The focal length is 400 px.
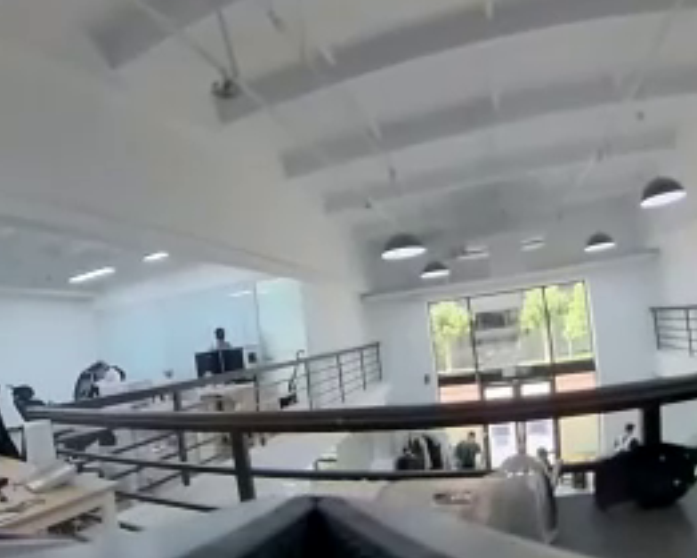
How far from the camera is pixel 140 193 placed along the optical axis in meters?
2.95

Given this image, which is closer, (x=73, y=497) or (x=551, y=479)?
(x=551, y=479)

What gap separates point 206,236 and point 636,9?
4.44 m

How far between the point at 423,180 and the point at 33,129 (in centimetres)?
497.0

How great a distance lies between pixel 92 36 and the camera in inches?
93.76

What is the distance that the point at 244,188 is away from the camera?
173.33 inches

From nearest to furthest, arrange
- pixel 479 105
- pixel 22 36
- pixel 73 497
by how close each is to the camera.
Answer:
pixel 73 497 → pixel 22 36 → pixel 479 105

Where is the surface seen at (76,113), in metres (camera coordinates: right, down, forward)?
(-1.956, -1.222, 2.444)

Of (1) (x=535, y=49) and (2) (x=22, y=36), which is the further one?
(1) (x=535, y=49)

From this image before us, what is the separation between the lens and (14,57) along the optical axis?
1991mm

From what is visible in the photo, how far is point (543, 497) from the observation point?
784mm

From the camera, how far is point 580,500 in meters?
0.93

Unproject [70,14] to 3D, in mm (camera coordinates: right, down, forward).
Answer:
(-1862, -1832, 2111)

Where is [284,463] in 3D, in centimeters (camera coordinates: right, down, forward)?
(-72.8, 214.0, 435.6)

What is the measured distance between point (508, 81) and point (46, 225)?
4.53m

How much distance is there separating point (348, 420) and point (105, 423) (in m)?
1.24

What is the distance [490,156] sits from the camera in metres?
5.49

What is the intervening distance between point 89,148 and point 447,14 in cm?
308.9

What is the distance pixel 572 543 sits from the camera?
73.6 centimetres

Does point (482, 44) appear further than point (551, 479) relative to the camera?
Yes

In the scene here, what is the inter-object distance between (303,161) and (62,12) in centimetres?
342.2

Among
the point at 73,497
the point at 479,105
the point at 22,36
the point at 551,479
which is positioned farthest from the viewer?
the point at 479,105

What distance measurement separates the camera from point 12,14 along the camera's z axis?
73.29 inches
